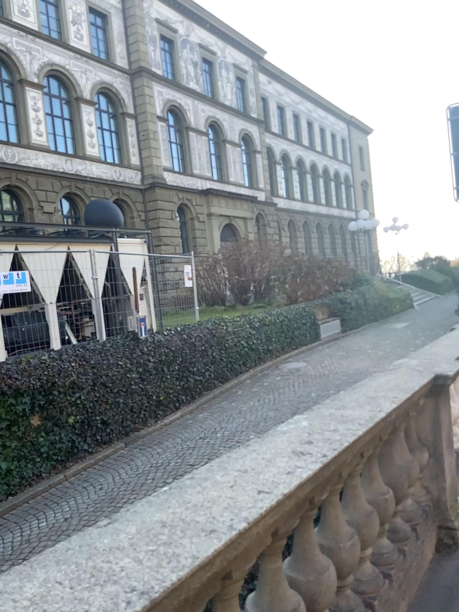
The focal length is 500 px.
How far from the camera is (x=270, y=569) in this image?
1.55 m

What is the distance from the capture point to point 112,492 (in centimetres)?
131

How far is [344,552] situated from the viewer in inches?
75.6

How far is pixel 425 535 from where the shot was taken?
276 cm

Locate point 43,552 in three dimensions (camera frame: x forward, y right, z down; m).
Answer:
(1.00, -0.37, 0.50)

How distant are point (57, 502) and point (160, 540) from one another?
1.26 feet

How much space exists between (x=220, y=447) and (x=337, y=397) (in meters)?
0.86

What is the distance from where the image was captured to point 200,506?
118 cm

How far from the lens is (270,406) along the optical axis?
2248 mm

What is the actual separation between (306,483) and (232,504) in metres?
0.27

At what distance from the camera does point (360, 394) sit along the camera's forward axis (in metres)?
2.34

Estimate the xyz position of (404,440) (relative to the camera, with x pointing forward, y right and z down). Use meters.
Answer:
(2.72, 0.95, 0.76)

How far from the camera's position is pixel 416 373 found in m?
2.79

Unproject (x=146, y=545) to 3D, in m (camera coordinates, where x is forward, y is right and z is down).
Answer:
(1.01, -0.17, 0.50)

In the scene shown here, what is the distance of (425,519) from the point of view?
2.98 meters
